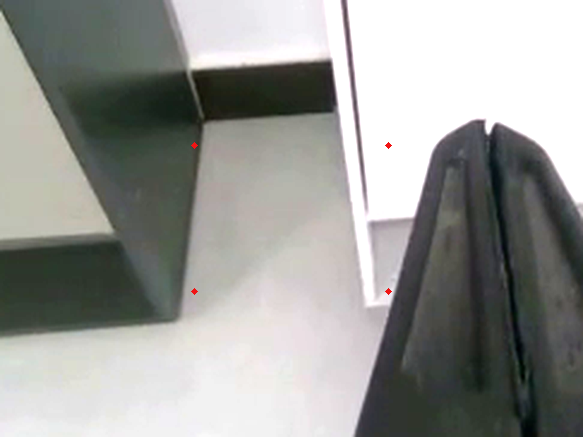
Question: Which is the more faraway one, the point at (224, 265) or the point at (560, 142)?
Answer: point at (224, 265)

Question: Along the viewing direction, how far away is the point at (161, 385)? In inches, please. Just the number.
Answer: 27.3

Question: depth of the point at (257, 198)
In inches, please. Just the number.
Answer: 31.0

